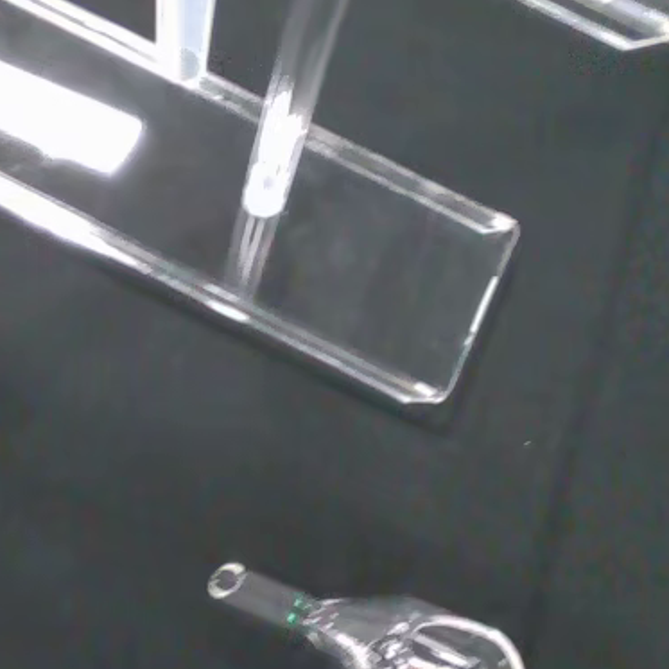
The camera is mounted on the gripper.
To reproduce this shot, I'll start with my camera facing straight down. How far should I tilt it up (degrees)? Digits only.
32
